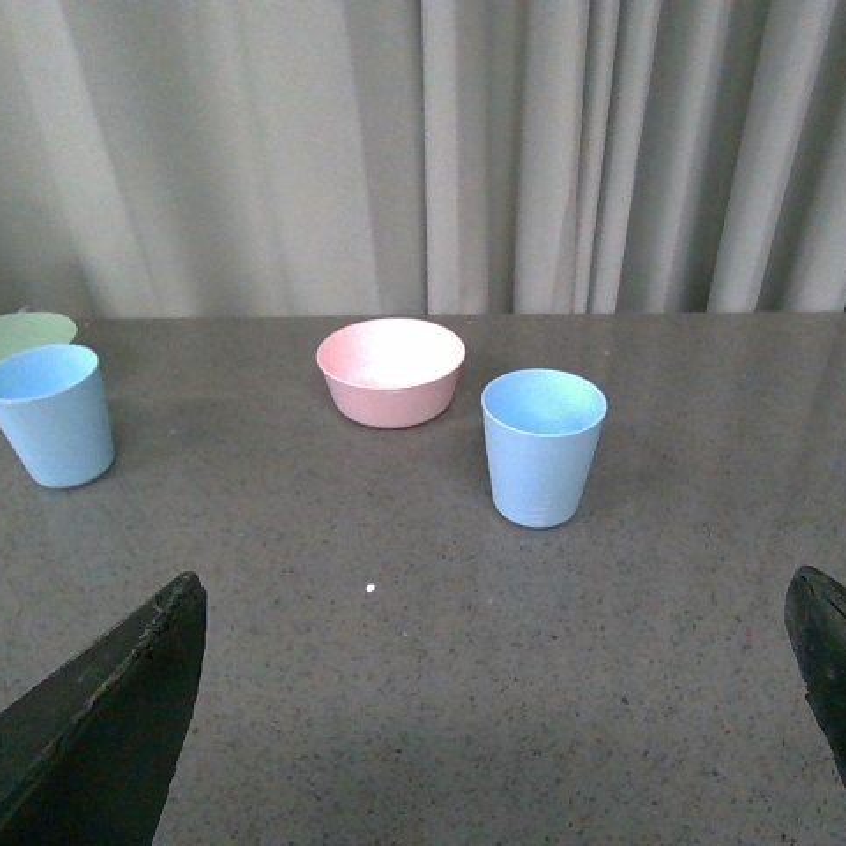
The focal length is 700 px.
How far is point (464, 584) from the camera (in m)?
0.417
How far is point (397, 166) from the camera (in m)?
0.665
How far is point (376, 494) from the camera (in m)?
0.491
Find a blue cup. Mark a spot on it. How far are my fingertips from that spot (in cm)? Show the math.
Where the fingertips would meet: pixel (491, 589), depth ≈ 10.0 cm
Blue cup: pixel (543, 415), depth ≈ 47.4 cm
Ahead = object depth - fingertip depth = 47.4 - 10.0 = 37.4 cm
Right of the fingertips ≈ 6.5 cm
Down from the fingertips ≈ -3.4 cm
Total distance = sqrt(ahead^2 + right^2 + down^2) = sqrt(37.4^2 + 6.5^2 + (-3.4)^2) = 38.1 cm
